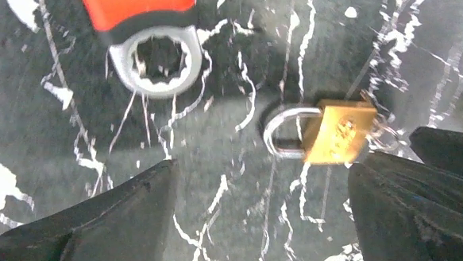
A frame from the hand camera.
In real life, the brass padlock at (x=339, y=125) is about 5.6 centimeters long.
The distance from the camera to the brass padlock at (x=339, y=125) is 17.3 centimeters.
